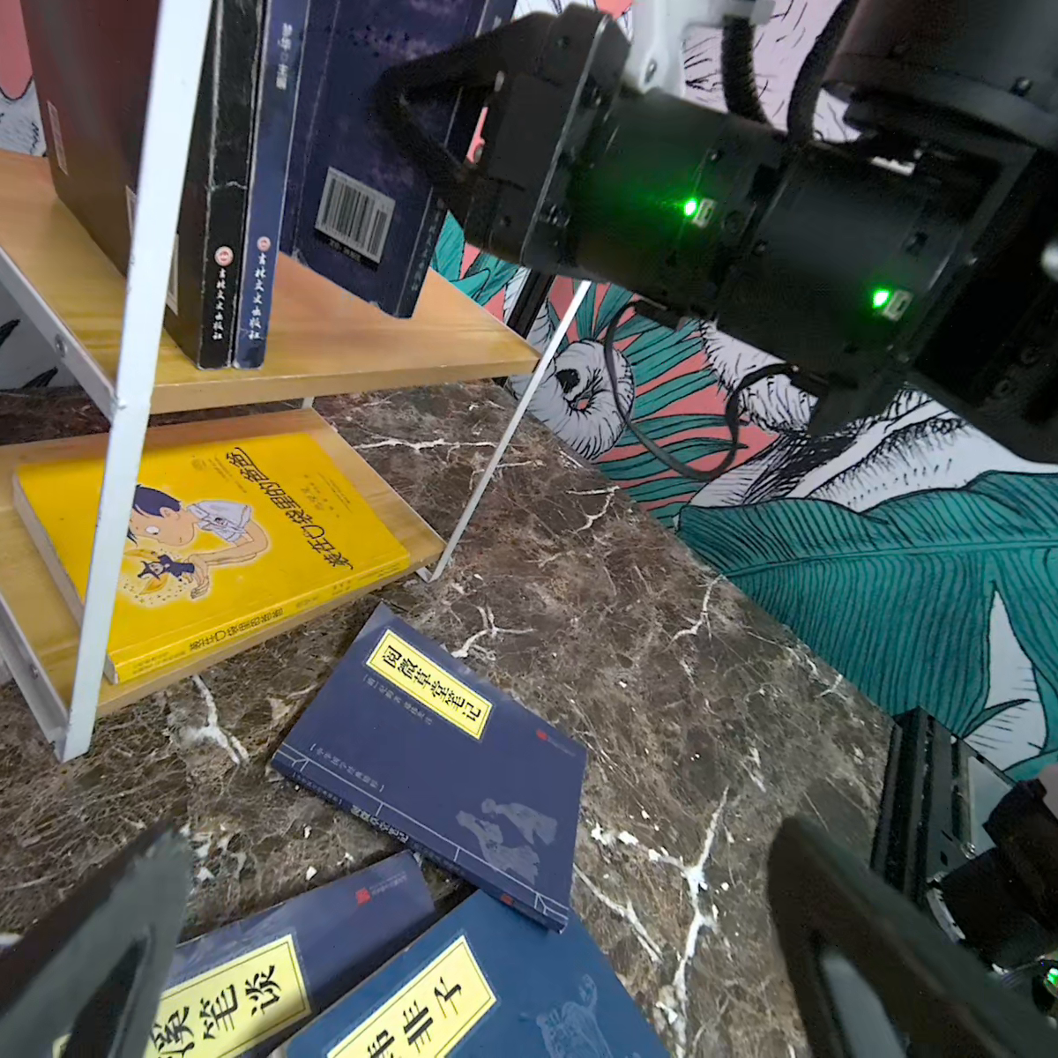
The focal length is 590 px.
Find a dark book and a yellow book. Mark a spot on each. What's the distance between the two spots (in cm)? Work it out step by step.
Dark book: at (411, 743), depth ≈ 38.0 cm
Yellow book: at (257, 534), depth ≈ 40.3 cm
Gap across the image ≈ 16.3 cm
Depth gap = 40.3 − 38.0 = 2.3 cm
Distance = √(gap across the image² + depth gap²) = √(16.3² + 2.3²) = 16.5 cm
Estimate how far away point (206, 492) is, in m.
0.41
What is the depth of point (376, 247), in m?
0.26
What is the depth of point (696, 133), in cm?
17.9
